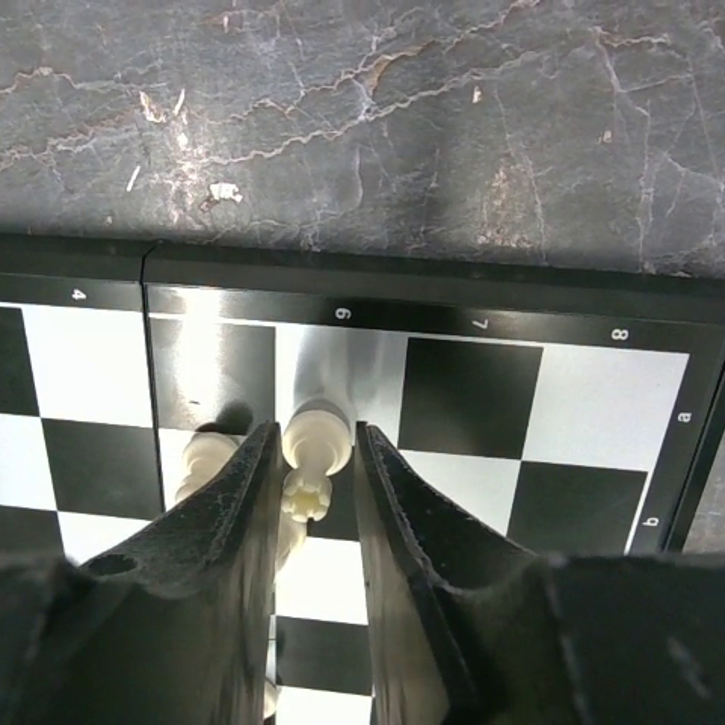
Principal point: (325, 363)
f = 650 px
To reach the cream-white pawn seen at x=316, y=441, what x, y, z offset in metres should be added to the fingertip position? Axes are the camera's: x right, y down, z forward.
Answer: (0.000, 0.001, 0.006)
